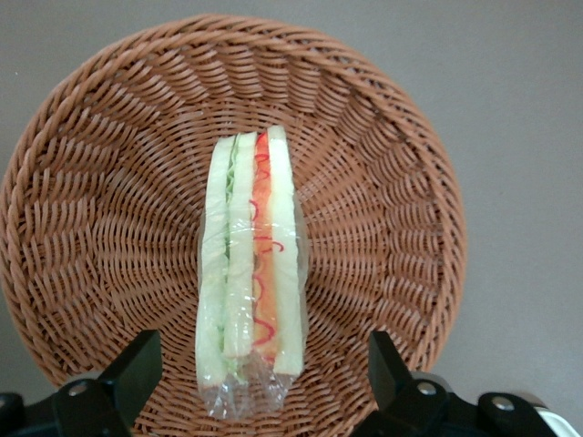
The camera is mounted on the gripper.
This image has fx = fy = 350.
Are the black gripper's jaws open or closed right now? Open, spread wide apart
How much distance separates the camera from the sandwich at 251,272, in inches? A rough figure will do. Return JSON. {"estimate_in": 7}
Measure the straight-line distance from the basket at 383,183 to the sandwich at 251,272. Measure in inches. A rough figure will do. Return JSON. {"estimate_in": 5}
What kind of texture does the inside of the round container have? It has a woven, wicker-like texture of brown strands.
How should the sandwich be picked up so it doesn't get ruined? Gently, without squashing it
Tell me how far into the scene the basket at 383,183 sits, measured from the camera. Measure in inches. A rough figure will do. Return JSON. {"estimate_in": 10}
